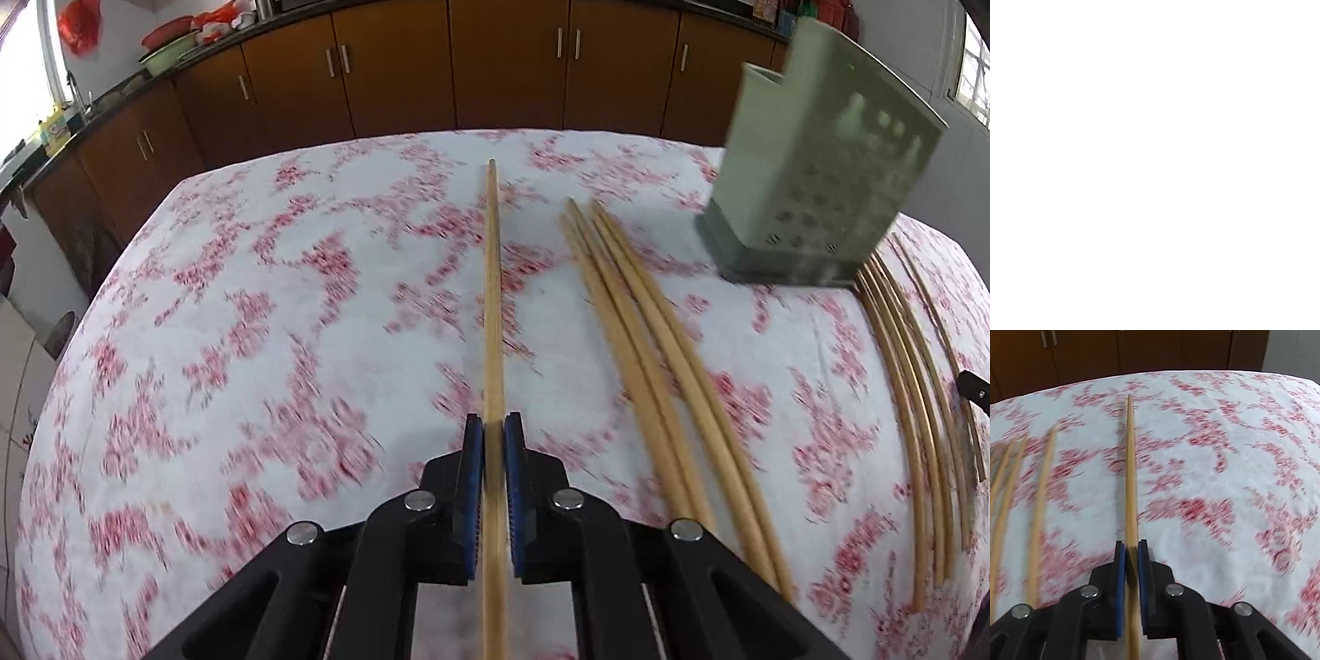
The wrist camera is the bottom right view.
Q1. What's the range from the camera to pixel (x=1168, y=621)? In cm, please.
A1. 6.8 centimeters.

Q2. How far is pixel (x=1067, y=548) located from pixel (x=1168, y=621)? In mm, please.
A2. 82 millimeters.

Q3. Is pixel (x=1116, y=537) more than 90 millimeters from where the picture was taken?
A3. Yes.

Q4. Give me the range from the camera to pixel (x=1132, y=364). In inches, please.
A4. 45.5 inches.

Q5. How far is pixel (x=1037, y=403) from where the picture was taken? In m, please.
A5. 0.227 meters.

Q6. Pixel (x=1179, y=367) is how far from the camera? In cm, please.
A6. 125.4 centimeters.

